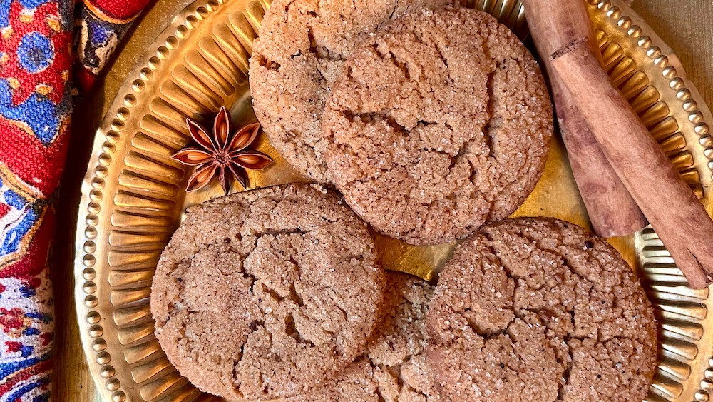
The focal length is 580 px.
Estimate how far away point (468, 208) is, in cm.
17.0
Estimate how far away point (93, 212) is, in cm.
18.1
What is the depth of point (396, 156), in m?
0.16
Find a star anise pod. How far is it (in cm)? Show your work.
Position in the image: (221, 153)
Edges: (172, 157), (269, 156)
Size in the image = sqrt((269 - 172)**2 + (157 - 156)**2) = 97 px
Actual size ~ 3.2 cm
Depth = focal length * actual size / size in the image = 580 * 3.2 / 97 = 19.1 cm
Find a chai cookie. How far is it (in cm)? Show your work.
Position in the image: (438, 126)
Edges: (371, 225), (506, 28)
Size in the image = sqrt((506 - 371)**2 + (225 - 28)**2) = 239 px
Actual size ~ 6.8 cm
Depth = focal length * actual size / size in the image = 580 * 6.8 / 239 = 16.5 cm
